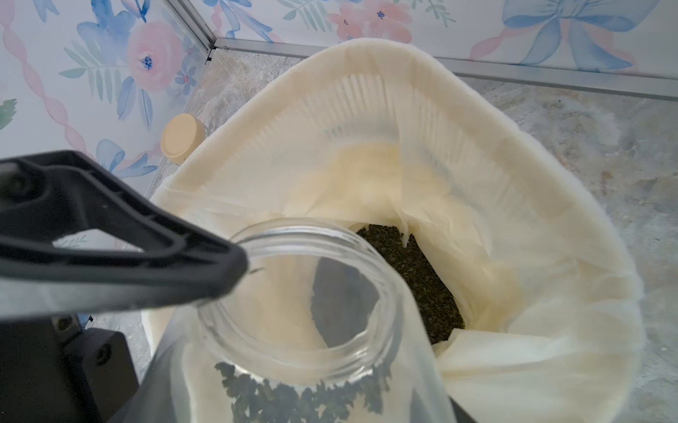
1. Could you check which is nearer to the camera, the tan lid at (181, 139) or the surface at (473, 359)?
surface at (473, 359)
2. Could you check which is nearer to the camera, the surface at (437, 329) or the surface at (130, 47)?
surface at (437, 329)
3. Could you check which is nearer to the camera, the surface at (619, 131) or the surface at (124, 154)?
surface at (619, 131)
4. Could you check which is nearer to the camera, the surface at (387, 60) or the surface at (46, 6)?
surface at (387, 60)
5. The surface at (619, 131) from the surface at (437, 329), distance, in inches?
13.0
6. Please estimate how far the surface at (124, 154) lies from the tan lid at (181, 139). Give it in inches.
10.1
